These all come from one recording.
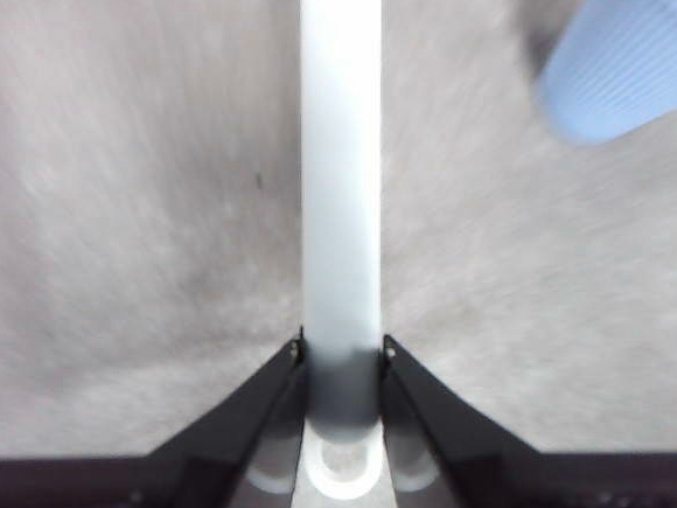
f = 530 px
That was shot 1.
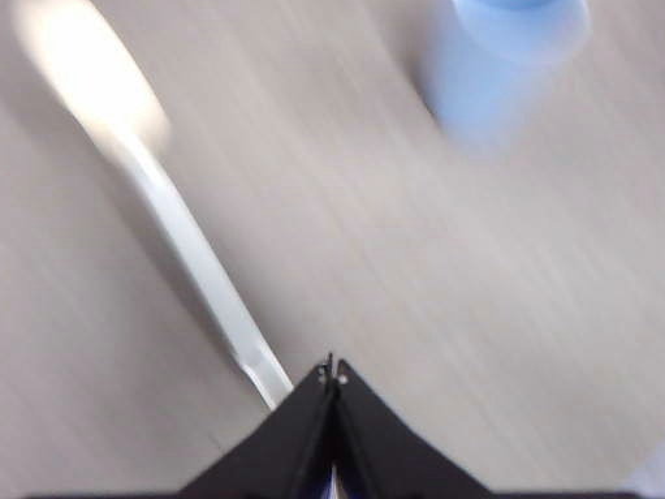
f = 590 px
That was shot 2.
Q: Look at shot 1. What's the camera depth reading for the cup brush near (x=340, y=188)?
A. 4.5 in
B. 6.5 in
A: A
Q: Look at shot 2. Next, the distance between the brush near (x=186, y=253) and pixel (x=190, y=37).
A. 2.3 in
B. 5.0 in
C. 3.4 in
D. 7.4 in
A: D
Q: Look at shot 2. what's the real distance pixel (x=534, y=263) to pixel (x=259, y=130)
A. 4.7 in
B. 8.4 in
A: B
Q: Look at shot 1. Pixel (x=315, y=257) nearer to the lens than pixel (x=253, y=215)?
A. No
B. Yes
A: B
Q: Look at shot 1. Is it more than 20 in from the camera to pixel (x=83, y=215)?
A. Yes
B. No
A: B
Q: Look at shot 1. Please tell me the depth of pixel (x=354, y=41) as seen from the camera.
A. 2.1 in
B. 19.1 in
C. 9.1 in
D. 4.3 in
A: D
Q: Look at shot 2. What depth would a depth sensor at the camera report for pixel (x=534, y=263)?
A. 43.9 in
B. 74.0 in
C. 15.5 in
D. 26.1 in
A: C
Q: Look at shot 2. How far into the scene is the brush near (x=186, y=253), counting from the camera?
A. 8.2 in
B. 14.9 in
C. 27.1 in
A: B
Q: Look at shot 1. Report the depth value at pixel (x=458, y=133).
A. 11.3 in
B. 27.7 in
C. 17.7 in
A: A
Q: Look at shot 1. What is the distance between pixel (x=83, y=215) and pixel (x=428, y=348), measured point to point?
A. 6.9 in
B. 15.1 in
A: A
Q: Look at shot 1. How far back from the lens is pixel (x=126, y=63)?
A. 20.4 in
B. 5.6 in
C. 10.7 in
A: C
